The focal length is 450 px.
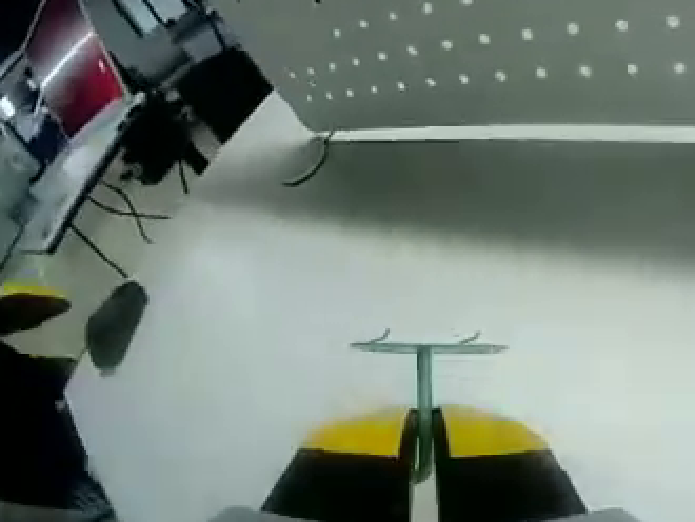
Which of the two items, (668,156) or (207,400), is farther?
(207,400)

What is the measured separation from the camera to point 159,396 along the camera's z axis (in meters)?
0.327

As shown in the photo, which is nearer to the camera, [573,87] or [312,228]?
[573,87]

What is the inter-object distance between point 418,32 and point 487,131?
88 millimetres

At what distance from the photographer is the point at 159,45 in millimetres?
3415

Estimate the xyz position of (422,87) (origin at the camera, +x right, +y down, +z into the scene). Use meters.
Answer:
(0.047, -0.113, 0.272)

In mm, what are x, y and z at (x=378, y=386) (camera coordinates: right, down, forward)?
(14, 65, 223)

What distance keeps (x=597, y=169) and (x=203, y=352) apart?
297 millimetres

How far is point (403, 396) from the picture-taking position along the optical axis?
0.210m

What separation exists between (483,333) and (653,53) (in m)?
0.160

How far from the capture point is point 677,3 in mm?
127

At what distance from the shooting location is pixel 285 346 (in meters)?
0.278

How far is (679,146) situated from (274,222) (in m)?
0.303

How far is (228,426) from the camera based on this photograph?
0.267 m

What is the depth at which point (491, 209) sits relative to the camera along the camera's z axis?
0.243 metres

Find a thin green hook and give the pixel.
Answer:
[426,360]

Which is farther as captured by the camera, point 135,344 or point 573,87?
point 135,344

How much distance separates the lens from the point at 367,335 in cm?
24.6
